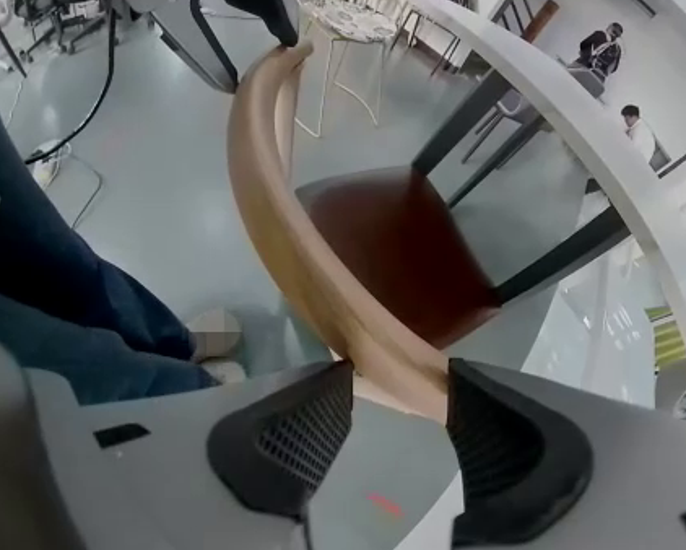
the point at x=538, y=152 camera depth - 160.2 cm
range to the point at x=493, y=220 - 109.5 cm
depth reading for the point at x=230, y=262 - 80.3 cm
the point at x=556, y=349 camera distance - 93.0 cm
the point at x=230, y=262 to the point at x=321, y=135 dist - 69.5 cm
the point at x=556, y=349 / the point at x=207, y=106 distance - 208.8 cm
